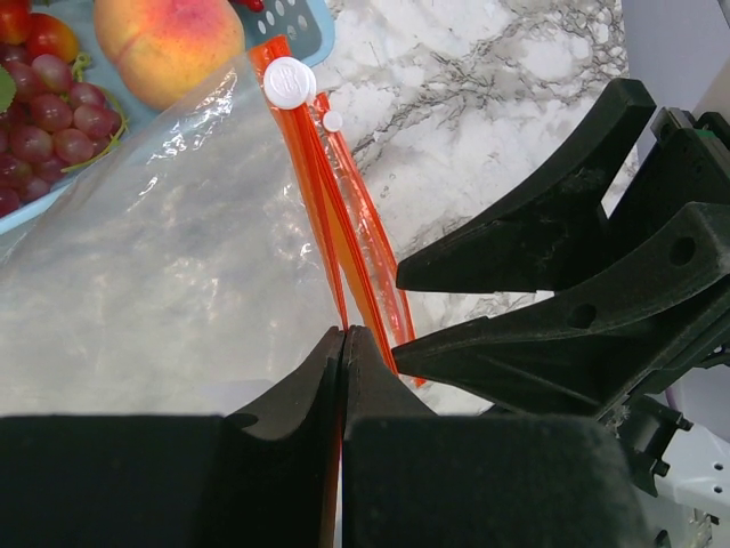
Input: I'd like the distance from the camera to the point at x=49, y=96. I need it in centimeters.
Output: It's 23.2cm away.
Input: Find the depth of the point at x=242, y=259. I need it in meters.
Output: I'd estimate 0.333m.
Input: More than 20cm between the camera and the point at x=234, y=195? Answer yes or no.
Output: yes
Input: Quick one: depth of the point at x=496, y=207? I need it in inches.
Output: I'd say 7.5in.
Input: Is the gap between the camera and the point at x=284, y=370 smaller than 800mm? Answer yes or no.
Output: yes
